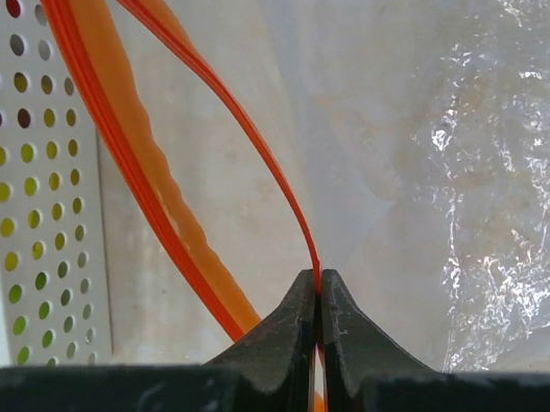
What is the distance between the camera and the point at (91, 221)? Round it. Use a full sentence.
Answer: From the lens, the point at (91, 221) is about 26 centimeters away.
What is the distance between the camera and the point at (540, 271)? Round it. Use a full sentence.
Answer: From the lens, the point at (540, 271) is about 22 centimeters away.
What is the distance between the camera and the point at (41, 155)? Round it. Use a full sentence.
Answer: From the lens, the point at (41, 155) is about 22 centimeters away.
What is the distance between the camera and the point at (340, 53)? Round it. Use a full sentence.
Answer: From the lens, the point at (340, 53) is about 22 centimeters away.
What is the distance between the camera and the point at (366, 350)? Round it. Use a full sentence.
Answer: From the lens, the point at (366, 350) is about 8 centimeters away.
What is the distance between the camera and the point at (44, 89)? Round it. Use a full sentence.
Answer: From the lens, the point at (44, 89) is about 22 centimeters away.
